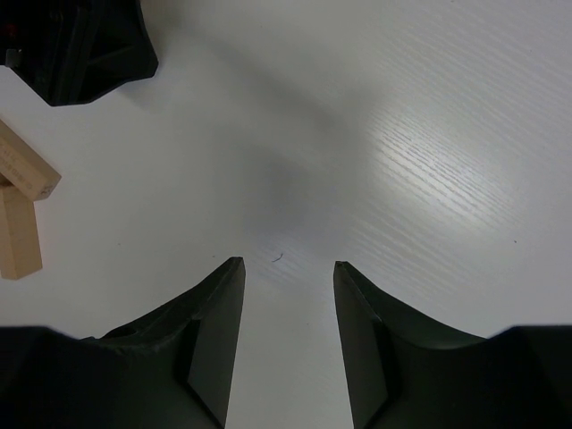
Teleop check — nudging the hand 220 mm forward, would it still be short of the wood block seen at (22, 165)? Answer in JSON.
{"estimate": false}
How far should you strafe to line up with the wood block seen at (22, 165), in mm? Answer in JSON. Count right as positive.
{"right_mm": -199}
